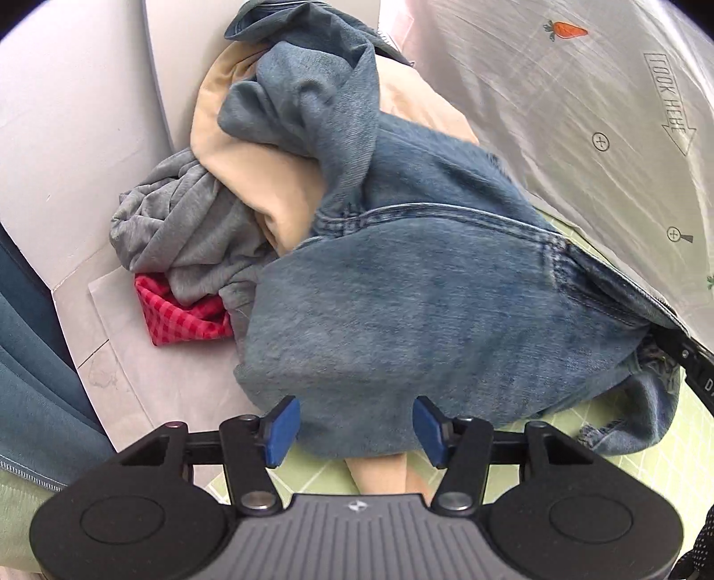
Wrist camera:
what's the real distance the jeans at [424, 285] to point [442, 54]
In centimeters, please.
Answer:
51.3 centimeters
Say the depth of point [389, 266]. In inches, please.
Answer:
6.8 inches or so.
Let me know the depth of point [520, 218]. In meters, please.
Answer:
0.166 meters.
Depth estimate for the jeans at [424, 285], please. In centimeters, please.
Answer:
Somewhere near 17.3 centimeters.
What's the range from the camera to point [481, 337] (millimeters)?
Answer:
It's 176 millimeters away.
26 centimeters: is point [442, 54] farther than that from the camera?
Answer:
Yes
